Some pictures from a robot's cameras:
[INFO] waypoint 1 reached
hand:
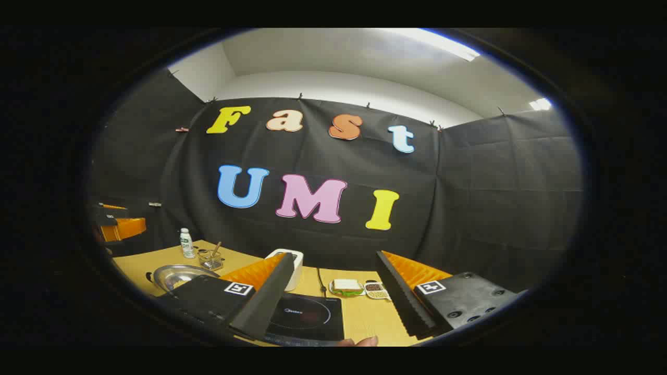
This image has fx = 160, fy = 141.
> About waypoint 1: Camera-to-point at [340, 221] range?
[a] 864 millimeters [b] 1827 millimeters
[a] 864 millimeters
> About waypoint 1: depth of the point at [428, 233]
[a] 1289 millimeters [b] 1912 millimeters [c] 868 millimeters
[c] 868 millimeters
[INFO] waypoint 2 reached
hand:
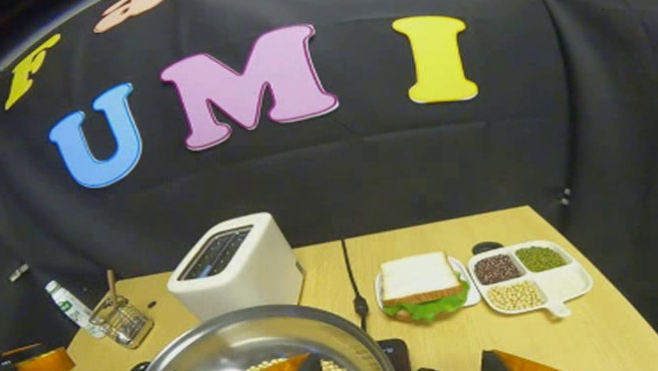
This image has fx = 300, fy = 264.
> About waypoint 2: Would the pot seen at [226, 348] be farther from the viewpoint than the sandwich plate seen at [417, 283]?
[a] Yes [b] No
[b] No
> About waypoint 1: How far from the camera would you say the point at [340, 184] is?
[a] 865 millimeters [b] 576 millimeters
[a] 865 millimeters
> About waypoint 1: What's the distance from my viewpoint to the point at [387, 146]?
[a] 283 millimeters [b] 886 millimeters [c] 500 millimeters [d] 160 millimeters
[b] 886 millimeters
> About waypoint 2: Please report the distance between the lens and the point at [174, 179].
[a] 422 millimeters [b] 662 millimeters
[b] 662 millimeters
